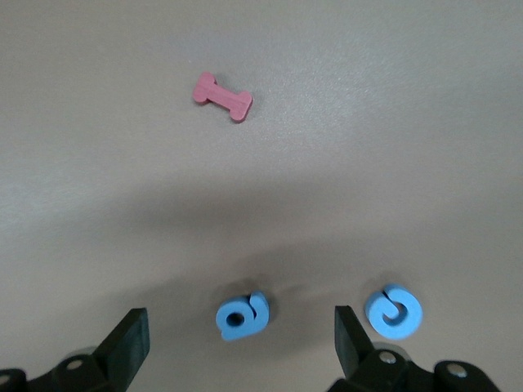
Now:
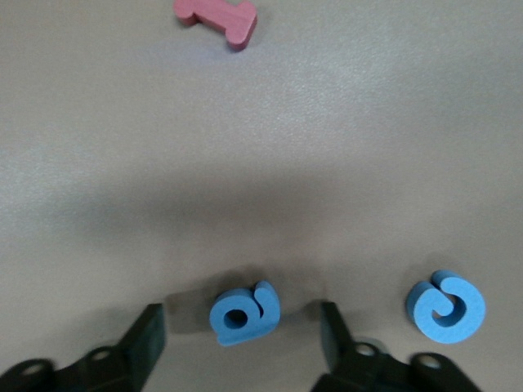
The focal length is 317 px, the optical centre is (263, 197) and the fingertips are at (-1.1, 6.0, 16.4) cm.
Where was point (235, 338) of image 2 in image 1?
[235, 334]
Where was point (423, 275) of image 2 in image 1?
[377, 287]
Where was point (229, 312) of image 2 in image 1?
[230, 314]
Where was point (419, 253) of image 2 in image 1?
[374, 270]
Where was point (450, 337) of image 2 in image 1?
[397, 334]
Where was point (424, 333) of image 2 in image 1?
[377, 331]
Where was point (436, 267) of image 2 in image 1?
[387, 281]
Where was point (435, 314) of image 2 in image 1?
[384, 316]
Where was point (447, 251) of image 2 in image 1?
[395, 269]
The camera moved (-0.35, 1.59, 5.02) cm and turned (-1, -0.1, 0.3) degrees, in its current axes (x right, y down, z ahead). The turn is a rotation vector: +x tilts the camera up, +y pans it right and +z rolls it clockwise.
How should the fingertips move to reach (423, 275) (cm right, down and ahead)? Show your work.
In image 1: (377, 287)
Lens distortion: small
Corrected for the turn = (377, 287) rotated by (1, 0.1, -0.3) degrees = (378, 281)
Parallax in x = 378 - 423 = -45 px
Pixels from centre = 378 - 263 = 115 px
Depth = (focal length × move right - pixels from centre × move ahead) / parallax = (317 × (-0.35) - 115 × 5.02) / (-45) = (-110.95 - 577.3) / (-45) = -688.25 / (-45) = 15.3 cm
Right of the camera = (x - centre x) × depth / focal length = (423 - 263) × 15.3 / 317 = 7.7 cm
Down from the camera = (y - centre y) × depth / focal length = (275 - 197) × 15.3 / 317 = 3.8 cm
From the fingertips = (right, down, depth) - fingertips = (7.7, 3.8, 15.3) - (-1.1, 6.0, 16.4) = (8.8, -2.2, -1.1) cm
Would closing now pinch that exact spot? no
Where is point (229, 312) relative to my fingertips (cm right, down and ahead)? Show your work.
In image 1: (230, 314)
Lens distortion: small
Corrected for the turn = (230, 314) rotated by (1, 0.1, -0.3) degrees = (231, 308)
Parallax in y = 308 - 312 = -4 px, too small to triangulate
Depth by eye ≈ 14.9 cm
Right of the camera = (x - centre x) × depth / focal length = (229 - 263) × 14.9 / 317 = -1.6 cm
Down from the camera = (y - centre y) × depth / focal length = (312 - 197) × 14.9 / 317 = 5.4 cm
From the fingertips = (right, down, depth) - fingertips = (-1.6, 5.4, 14.9) - (-1.1, 6.0, 16.4) = (-0.5, -0.6, -1.5) cm
Would closing now pinch that exact spot? yes
